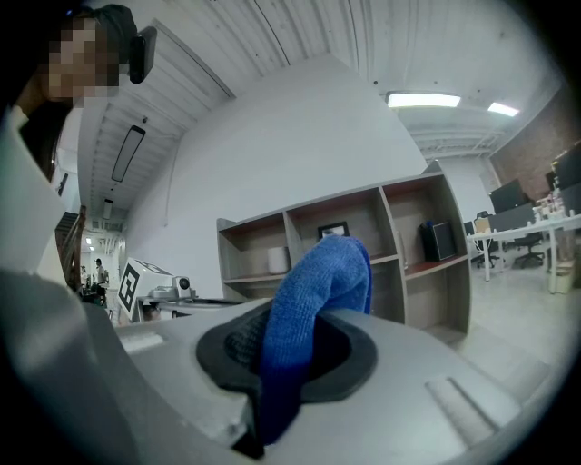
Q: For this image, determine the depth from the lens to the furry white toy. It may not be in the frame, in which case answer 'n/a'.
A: n/a
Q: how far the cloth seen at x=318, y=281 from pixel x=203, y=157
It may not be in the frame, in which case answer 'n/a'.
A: about 137.2 cm
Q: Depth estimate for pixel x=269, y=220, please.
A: about 51.4 cm
